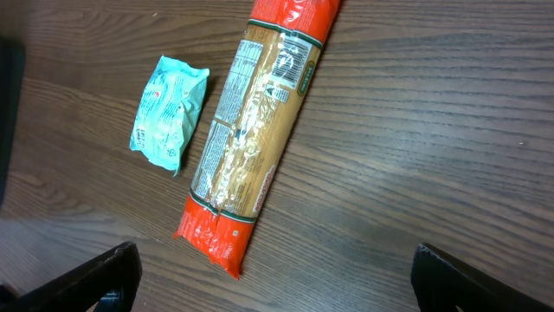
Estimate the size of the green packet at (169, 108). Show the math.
Physical span ≈ 12.7 cm
Opposite edges: (152, 163), (184, 62)
Span in pixels = √((184 − 152)² + (163 − 62)²) = 106 px
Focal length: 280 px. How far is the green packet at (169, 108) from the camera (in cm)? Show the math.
Distance = focal length × physical span ÷ span in pixels = 280 × 12.7 ÷ 106 = 33.5 cm
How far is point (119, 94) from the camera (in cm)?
39.9
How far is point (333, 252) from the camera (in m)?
0.26
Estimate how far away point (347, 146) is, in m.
0.26
